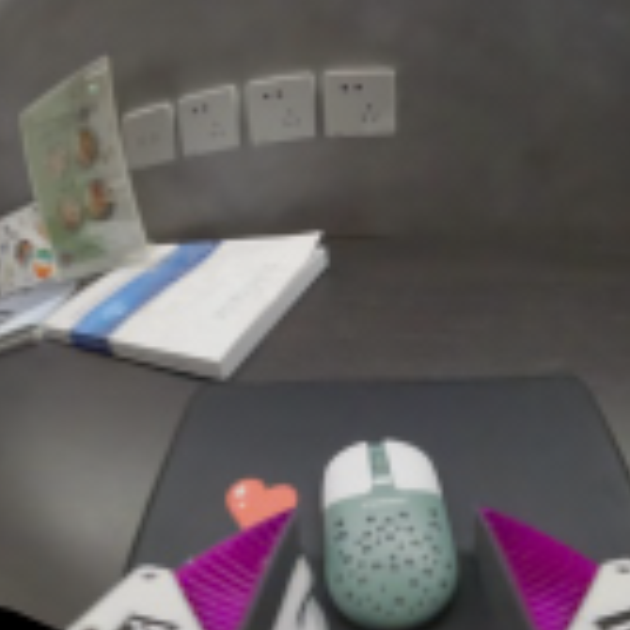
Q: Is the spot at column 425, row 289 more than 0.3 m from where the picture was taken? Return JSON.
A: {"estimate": true}
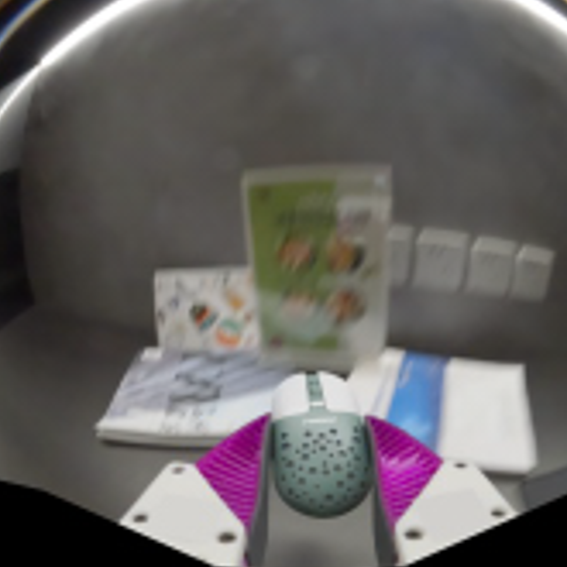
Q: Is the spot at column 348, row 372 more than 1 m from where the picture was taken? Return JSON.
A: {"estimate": false}
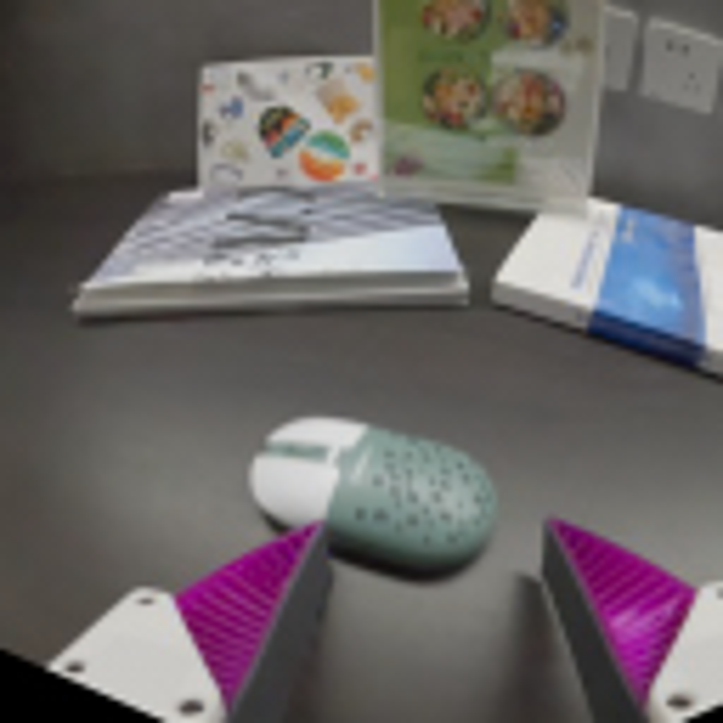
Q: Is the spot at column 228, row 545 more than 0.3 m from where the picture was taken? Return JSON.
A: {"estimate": false}
